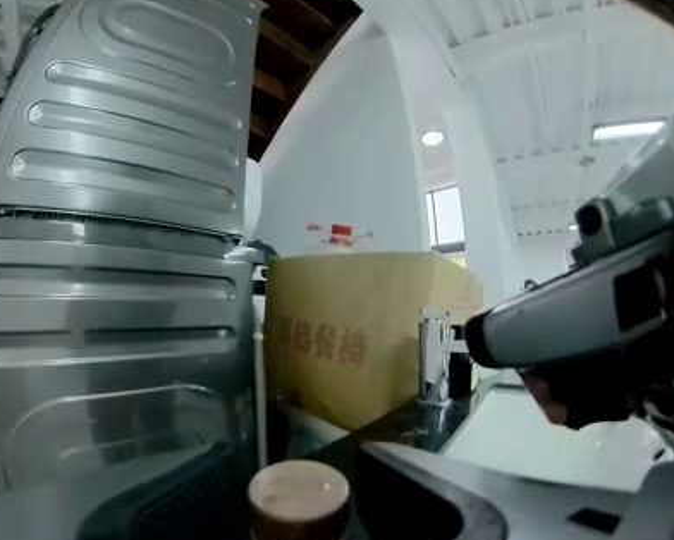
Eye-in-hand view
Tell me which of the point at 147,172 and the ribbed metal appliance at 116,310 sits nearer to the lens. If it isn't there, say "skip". The ribbed metal appliance at 116,310
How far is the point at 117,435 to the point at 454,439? ~48.1 cm
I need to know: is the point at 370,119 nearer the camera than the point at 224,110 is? No
